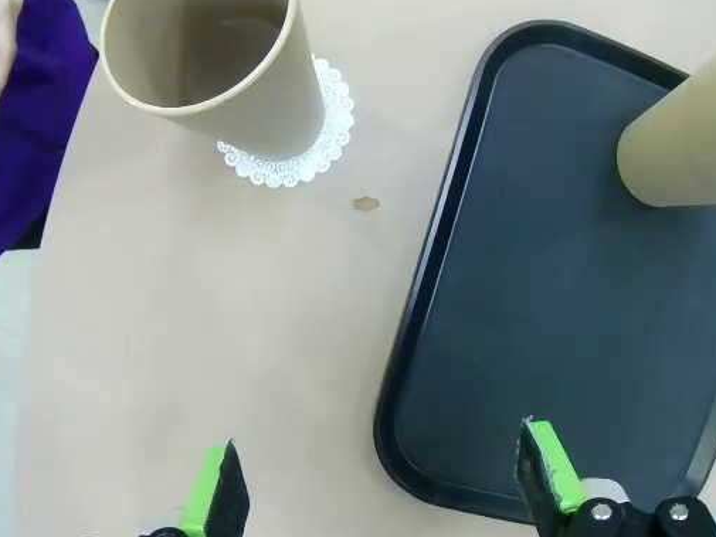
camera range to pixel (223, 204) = 34.0 cm
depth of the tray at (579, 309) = 32.3 cm
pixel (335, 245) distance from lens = 33.5 cm
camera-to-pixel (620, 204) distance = 32.0 cm
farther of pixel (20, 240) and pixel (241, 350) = pixel (20, 240)
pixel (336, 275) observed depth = 33.5 cm
